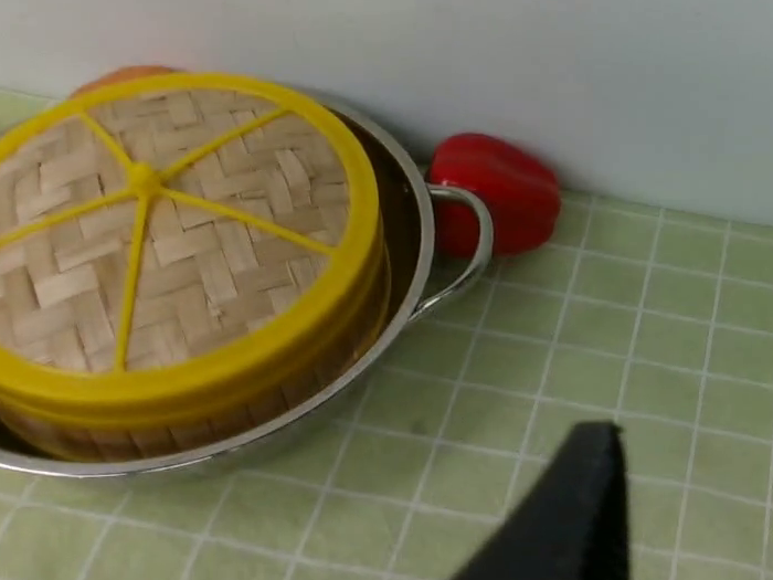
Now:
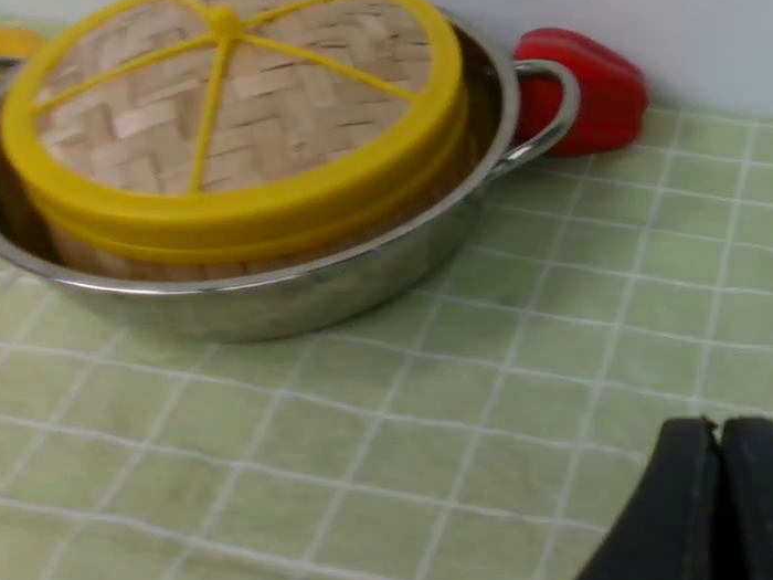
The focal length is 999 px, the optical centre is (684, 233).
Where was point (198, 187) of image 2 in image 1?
[123, 365]
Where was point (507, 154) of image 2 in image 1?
[423, 301]
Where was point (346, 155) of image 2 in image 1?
[265, 322]
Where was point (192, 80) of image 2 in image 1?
[113, 241]
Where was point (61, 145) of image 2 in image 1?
out of view
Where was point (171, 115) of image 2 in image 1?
[94, 282]
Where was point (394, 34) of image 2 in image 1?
[312, 175]
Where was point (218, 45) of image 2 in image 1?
[138, 201]
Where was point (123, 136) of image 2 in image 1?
[46, 305]
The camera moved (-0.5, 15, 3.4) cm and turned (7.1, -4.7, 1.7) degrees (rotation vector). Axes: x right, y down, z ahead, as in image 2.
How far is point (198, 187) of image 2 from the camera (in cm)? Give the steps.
In image 1: (123, 365)
Lens distortion: small
Without the rotation = (123, 365) rotated by (-7.1, 4.7, -1.7) degrees = (220, 501)
Parallax in y = 501 - 187 = 314 px
Pixels from centre = 501 - 233 = 268 px
Depth = (focal length * move down - pixels from centre * move ahead) / parallax = (999 * 15 - 268 * 3.4) / 314 = (14985 - 911.2) / 314 = 14073.8 / 314 = 44.8 cm
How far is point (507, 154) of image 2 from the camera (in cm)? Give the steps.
In image 1: (423, 301)
Lens distortion: small
Without the rotation = (423, 301) rotated by (-7.1, 4.7, -1.7) degrees = (509, 431)
Parallax in y = 431 - 154 = 277 px
Pixels from centre = 431 - 233 = 198 px
Depth = (focal length * move down - pixels from centre * move ahead) / parallax = (999 * 15 - 198 * 3.4) / 277 = (14985 - 673.2) / 277 = 14311.8 / 277 = 51.7 cm
